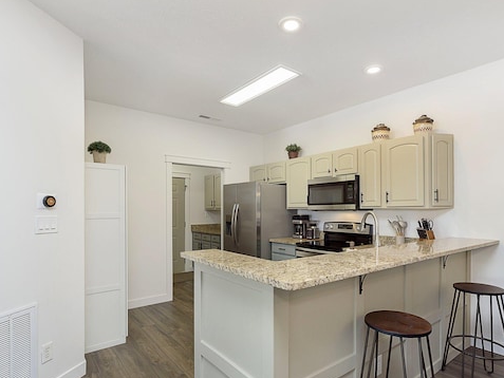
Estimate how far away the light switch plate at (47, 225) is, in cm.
208.6
